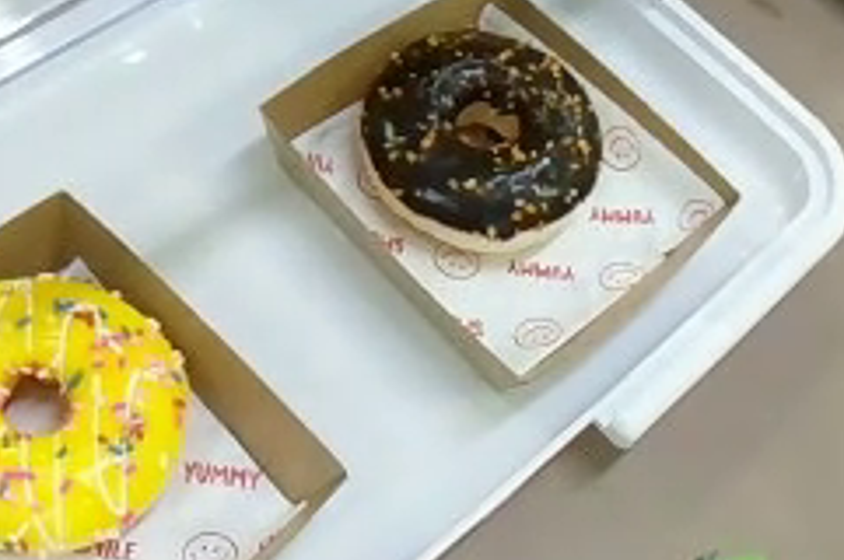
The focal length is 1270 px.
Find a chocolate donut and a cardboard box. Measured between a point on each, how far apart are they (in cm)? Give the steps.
Chocolate donut: pixel (478, 134), depth ≈ 47.7 cm
Cardboard box: pixel (337, 82), depth ≈ 48.6 cm
Difference across the image ≈ 5.7 cm
Depth difference = 48.6 - 47.7 = 0.9 cm
Straight-line distance = √(difference across the image² + depth difference²) = √(5.7² + 0.9²) = 5.8 cm
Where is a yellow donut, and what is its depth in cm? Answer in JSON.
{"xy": [43, 495], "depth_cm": 37.8}
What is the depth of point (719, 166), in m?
0.506
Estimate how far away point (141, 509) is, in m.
0.388
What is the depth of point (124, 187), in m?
0.476
